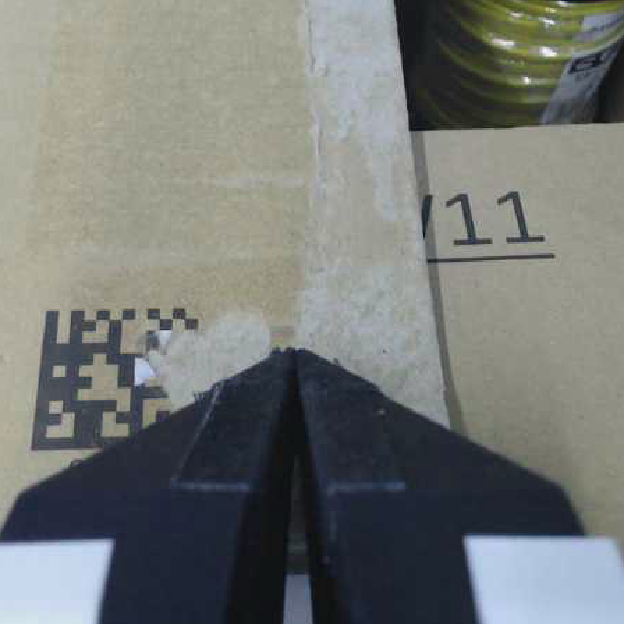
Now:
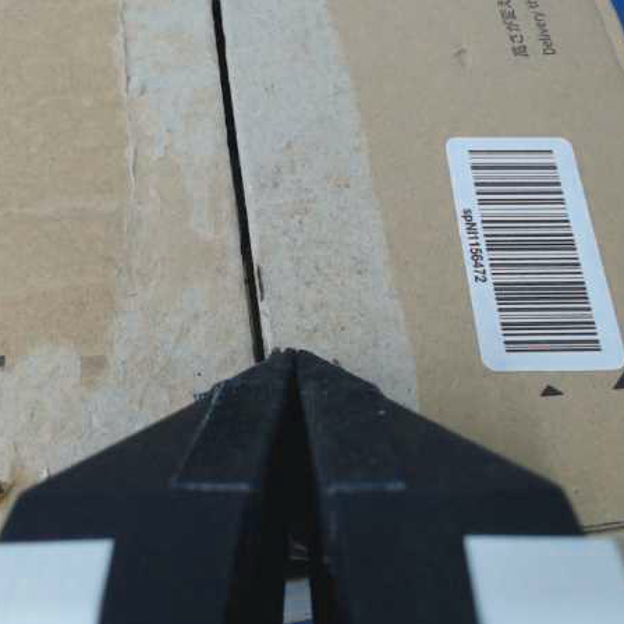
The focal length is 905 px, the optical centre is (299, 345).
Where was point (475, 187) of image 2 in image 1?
moved
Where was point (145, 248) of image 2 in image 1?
[330, 225]
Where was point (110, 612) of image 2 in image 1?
on the gripper
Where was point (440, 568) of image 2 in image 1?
on the gripper
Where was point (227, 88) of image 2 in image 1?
[408, 74]
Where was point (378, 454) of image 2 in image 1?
on the gripper
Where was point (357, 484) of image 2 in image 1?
on the gripper
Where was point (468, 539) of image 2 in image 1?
on the gripper
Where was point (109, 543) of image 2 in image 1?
on the gripper
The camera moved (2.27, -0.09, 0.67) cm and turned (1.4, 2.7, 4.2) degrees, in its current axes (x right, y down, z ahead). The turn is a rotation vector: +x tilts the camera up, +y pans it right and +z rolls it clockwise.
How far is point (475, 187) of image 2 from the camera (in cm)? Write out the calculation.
In image 1: it moved, so can't triangulate
Depth by eye ≈ 16.2 cm
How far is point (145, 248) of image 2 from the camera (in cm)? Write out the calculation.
In image 1: (330, 225)
Lens distortion: small
Corrected for the turn = (330, 225) rotated by (-1.4, -2.7, -4.2) degrees = (279, 247)
Disparity in x = 279 - 145 = 134 px
Pixels from centre = 279 - 299 = -20 px
Depth = (focal length × move right - pixels from centre × move ahead) / disparity = (905 × 2.27 - (-20) × 0.67) / 134 = (2054.35 - (-13.4)) / 134 = 2067.75 / 134 = 15.4 cm
